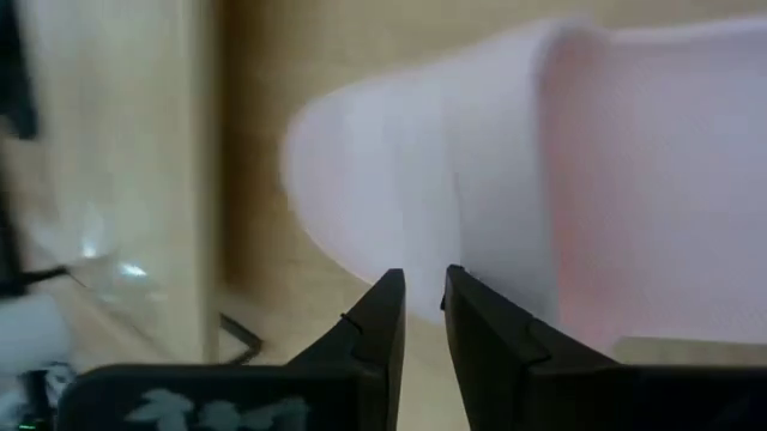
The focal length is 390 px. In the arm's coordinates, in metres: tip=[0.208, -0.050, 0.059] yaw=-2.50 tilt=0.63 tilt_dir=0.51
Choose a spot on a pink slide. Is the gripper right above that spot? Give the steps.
Pink slide: at (499, 181)
Going straight down, the gripper lands at: (461, 255)
Error right in the image ≈ 0.011 m
Error up in the image ≈ 0.027 m
Image right, in the arm's axes = (cos(yaw), sin(yaw)) = (cos(-2.50), sin(-2.50)) = (-0.801, -0.598)
Image up, in the arm's axes = (-sin(yaw), cos(yaw)) = (0.598, -0.801)
Move = error right * image right + error up * image up = 0.011 * (-0.801, -0.598) + 0.027 * (0.598, -0.801) = (0.007, -0.028) m
New position = tip + move = (0.208, -0.050) + (0.007, -0.028) = (0.215, -0.078) m
Length of the move = sqrt(0.007^2 + (-0.028)^2) = 0.029 m
Lined up (within 0.02 m)? 0.029 >= 0.02, so no
